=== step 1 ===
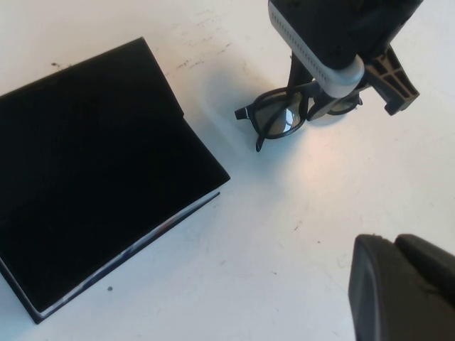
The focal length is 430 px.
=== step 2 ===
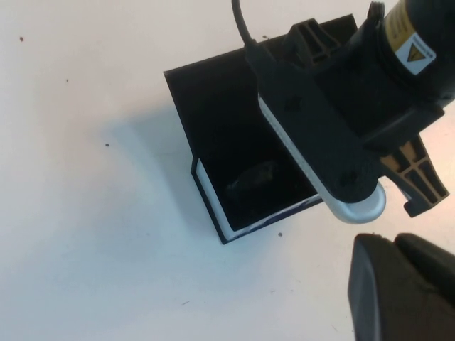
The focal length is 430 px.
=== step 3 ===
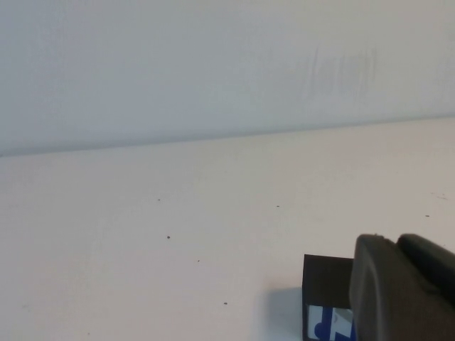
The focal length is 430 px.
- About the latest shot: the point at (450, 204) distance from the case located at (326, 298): 11.7 inches.
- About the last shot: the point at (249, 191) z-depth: 23.1 inches.
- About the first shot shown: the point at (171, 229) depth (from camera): 13.5 inches.
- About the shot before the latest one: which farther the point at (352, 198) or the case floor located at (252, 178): The case floor located at (252, 178).
